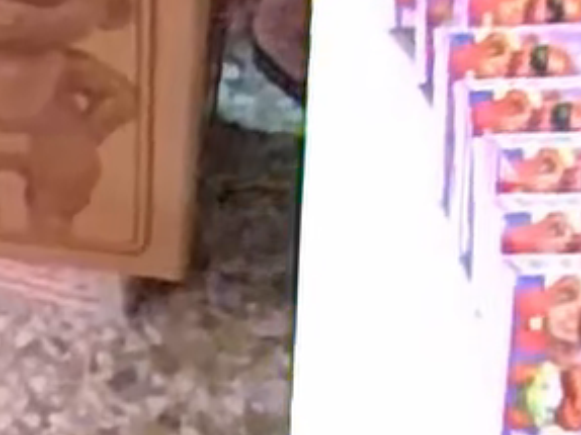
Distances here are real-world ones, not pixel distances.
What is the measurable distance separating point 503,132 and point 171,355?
2.497 ft

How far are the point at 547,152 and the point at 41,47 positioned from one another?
1.628ft

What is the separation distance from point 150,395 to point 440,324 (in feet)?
2.30

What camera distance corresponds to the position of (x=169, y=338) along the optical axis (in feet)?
4.09

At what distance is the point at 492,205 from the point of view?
0.52 meters

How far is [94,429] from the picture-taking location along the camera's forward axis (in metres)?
1.18

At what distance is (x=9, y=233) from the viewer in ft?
3.53

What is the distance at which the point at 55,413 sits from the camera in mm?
1189

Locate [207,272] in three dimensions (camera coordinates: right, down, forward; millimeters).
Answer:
(-76, 50, 1268)

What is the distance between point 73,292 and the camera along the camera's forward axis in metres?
1.23

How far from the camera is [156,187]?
102.9 cm

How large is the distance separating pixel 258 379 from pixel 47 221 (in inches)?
10.91

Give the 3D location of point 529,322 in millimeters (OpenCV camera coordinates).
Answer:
(78, 35, 476)

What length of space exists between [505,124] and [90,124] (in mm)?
513

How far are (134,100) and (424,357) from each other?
0.47 metres

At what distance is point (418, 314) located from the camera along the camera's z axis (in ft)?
1.79

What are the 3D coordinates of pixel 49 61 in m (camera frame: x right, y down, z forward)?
(-0.165, -0.108, 0.934)

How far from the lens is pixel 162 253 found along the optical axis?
108.0cm
